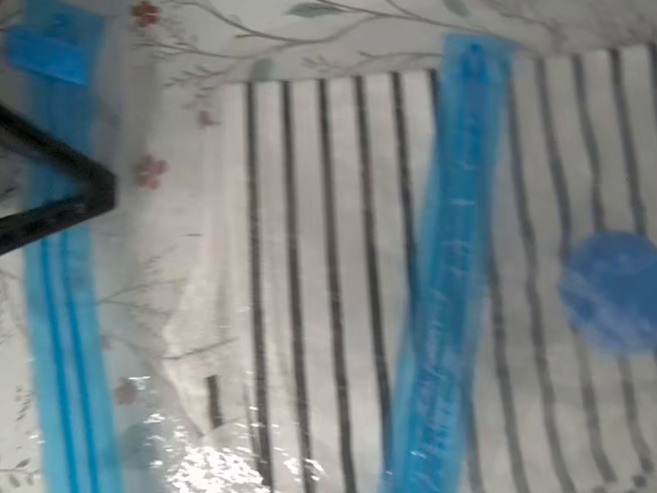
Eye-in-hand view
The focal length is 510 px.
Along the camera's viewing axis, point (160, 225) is 249 mm out.
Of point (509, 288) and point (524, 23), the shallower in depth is point (509, 288).
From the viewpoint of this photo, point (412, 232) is 256 mm away.
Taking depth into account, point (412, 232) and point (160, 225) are 124 mm apart.
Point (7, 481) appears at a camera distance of 211 mm.
